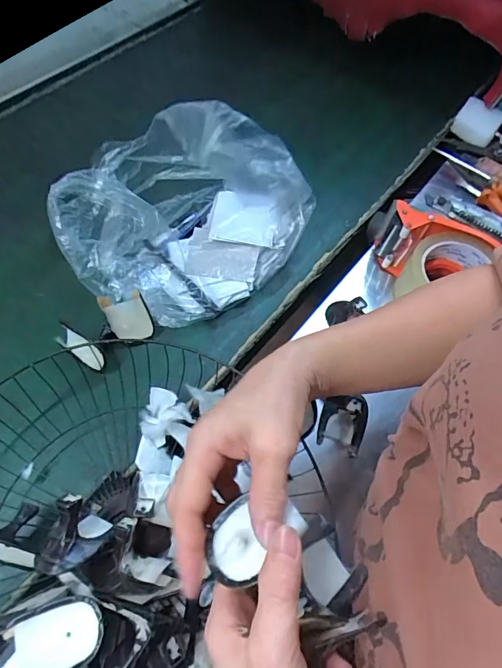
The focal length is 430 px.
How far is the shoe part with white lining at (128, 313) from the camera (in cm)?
47.9
